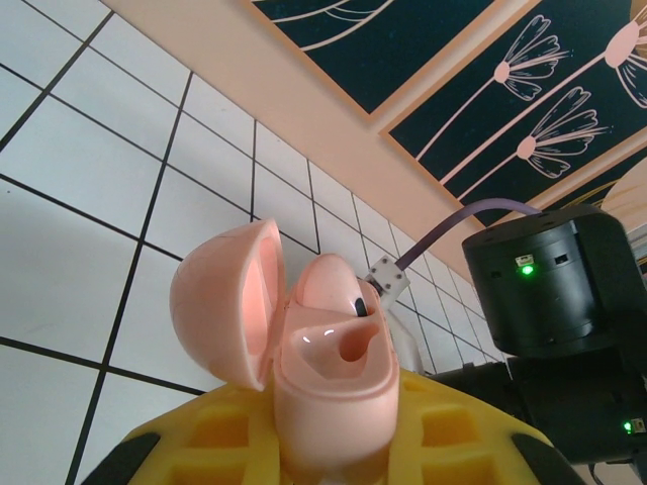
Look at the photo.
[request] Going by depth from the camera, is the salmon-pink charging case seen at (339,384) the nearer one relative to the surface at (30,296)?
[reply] yep
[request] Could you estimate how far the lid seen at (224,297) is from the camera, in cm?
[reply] about 6.4 cm
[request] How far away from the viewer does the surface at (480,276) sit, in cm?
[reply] about 20.1 cm
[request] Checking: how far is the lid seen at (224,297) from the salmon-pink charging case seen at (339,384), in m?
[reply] about 0.022 m
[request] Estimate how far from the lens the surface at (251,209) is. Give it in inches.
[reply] about 16.6 in
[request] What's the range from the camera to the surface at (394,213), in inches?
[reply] about 28.0 in
